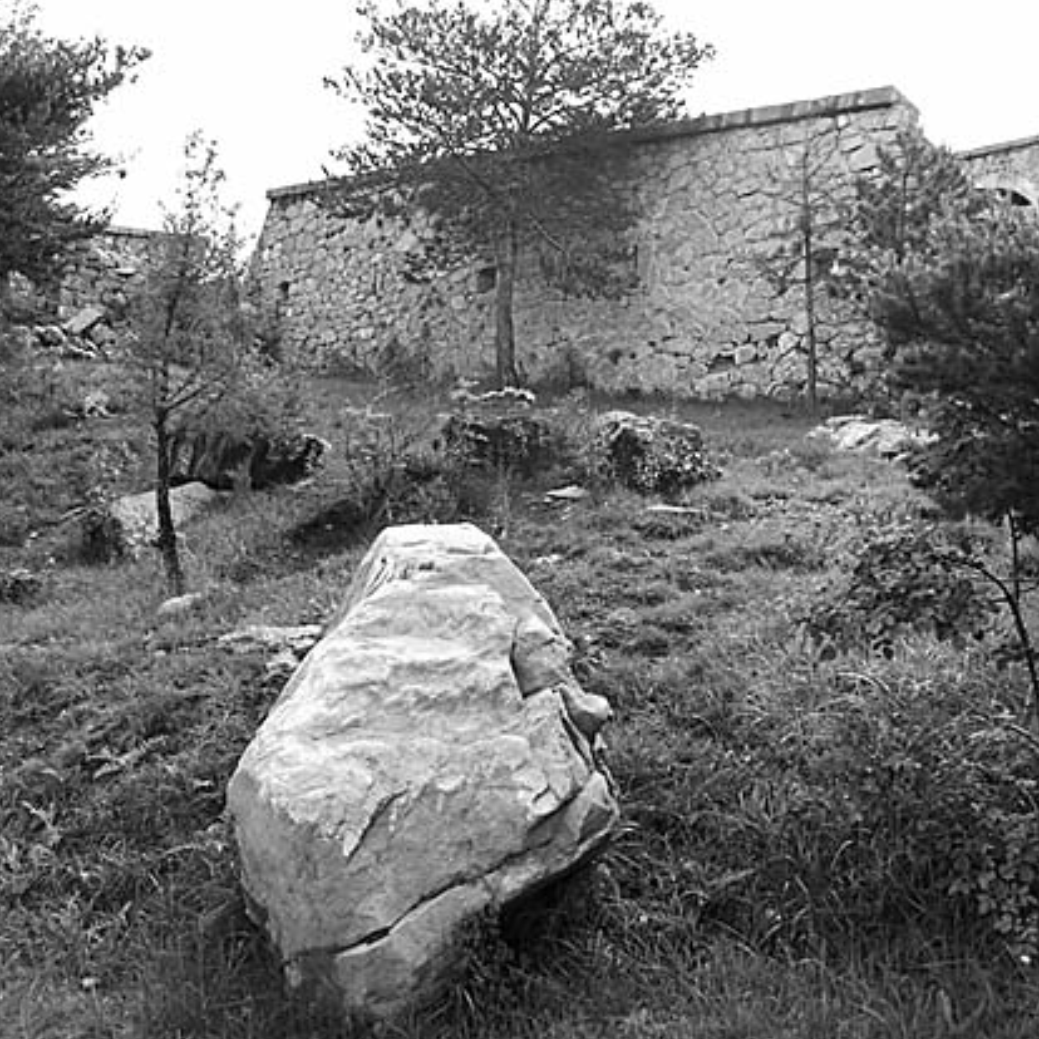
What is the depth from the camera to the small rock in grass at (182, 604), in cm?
561.7
